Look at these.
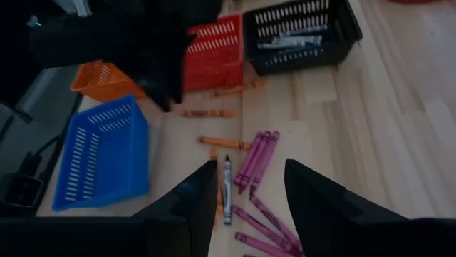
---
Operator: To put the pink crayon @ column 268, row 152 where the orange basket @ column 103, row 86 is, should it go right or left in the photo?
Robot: left
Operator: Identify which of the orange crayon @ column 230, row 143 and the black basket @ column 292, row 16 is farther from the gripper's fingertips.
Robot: black basket
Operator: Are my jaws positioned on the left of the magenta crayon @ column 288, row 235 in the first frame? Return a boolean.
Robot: True
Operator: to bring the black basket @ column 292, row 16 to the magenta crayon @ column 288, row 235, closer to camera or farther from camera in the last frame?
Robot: closer
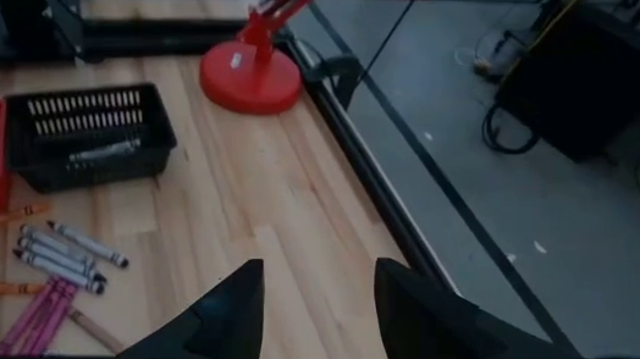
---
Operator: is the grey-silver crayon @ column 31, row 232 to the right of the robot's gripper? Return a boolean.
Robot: False
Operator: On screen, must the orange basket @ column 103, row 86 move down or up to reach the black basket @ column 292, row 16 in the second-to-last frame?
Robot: up
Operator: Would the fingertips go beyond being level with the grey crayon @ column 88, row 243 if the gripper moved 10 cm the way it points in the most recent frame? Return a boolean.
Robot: False
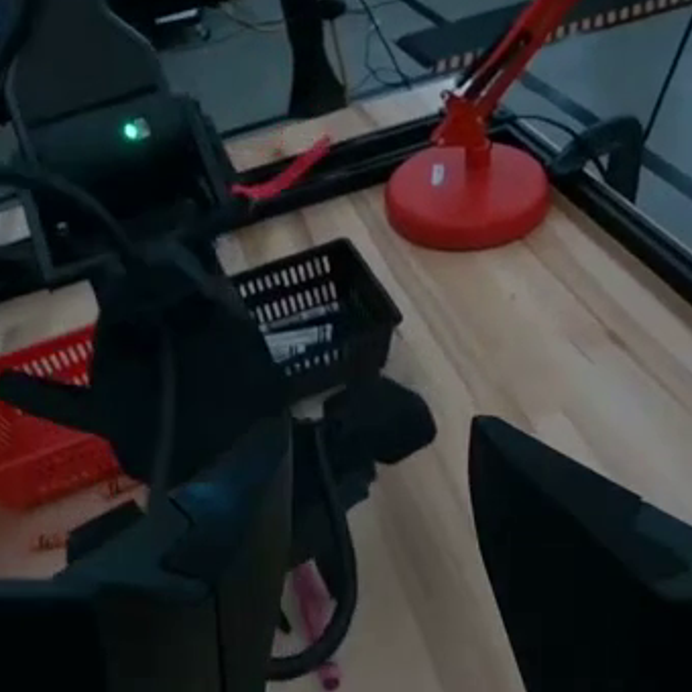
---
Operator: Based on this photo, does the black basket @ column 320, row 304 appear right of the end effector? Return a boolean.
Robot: False
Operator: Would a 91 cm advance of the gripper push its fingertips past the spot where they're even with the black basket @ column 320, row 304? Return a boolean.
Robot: True
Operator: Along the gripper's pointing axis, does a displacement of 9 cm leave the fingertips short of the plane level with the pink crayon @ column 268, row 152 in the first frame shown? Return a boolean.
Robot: True
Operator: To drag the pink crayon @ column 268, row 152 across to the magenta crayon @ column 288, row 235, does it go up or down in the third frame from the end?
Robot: down
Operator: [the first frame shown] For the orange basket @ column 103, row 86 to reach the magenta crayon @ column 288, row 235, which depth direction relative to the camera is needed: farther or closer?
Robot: closer
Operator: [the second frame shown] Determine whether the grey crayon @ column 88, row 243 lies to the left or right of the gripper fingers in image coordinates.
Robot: left
